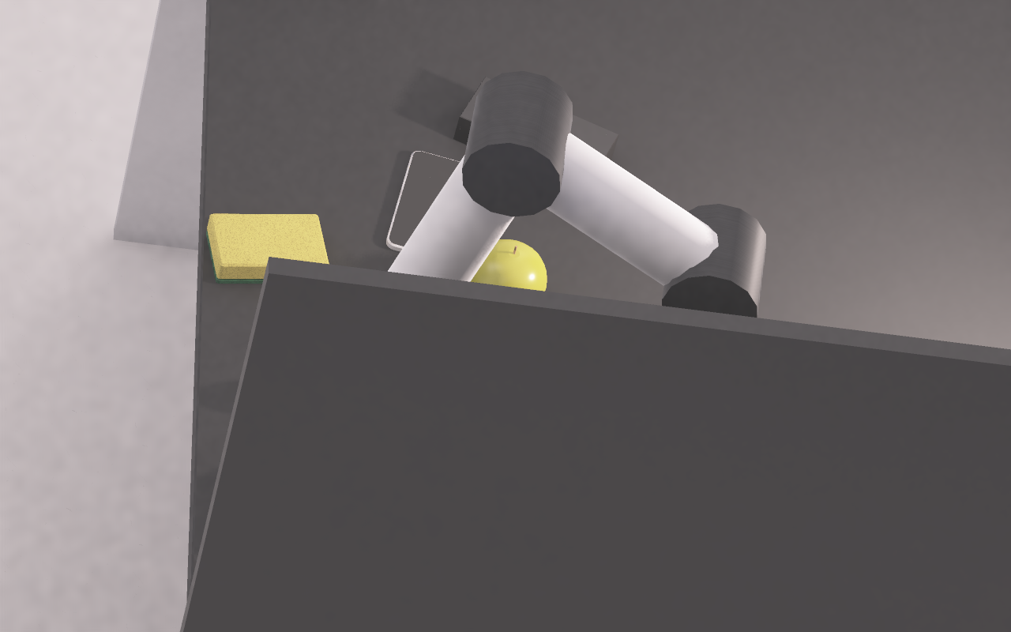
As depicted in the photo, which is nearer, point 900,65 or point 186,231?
point 900,65

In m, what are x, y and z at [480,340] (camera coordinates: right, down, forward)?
(-0.022, 0.021, 3.862)

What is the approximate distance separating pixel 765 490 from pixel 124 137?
1914 mm

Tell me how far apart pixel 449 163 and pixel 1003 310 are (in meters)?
0.607

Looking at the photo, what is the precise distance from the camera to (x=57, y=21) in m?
5.866

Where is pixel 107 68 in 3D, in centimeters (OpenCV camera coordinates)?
(-52.1, -32.5, 582.4)

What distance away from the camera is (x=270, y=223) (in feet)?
14.873

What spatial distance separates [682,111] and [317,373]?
40.72 inches

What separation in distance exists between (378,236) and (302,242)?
0.103 m

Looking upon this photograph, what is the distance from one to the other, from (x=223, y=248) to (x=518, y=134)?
669 mm

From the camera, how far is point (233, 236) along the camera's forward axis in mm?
4510

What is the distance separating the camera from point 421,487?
400.0 centimetres

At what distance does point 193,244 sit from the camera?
5622 mm

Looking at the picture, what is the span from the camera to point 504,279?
449.4 centimetres

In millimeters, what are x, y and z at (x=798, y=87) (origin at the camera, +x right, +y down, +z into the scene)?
(322, -251, 4885)

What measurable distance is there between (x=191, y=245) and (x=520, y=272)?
1.199 metres

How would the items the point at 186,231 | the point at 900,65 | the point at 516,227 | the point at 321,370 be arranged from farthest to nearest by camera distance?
the point at 186,231 > the point at 900,65 > the point at 516,227 > the point at 321,370

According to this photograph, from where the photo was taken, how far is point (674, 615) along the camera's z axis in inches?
162.94

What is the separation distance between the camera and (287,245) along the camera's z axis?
177.85 inches

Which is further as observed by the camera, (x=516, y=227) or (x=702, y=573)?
(x=516, y=227)

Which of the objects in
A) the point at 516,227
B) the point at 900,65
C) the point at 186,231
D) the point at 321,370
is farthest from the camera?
the point at 186,231

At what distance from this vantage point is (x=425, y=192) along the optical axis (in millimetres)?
4640
